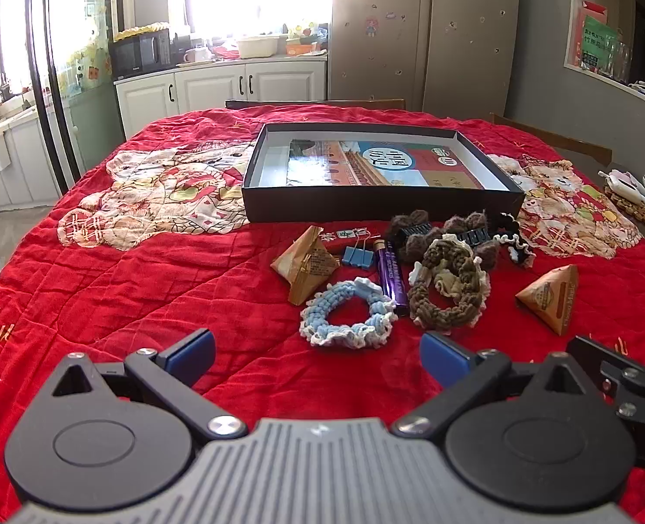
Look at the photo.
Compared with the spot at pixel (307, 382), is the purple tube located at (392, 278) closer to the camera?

no

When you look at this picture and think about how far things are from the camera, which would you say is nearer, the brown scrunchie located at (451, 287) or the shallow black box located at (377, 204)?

brown scrunchie

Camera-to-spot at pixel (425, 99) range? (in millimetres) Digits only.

1352

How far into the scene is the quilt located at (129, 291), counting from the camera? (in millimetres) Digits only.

250

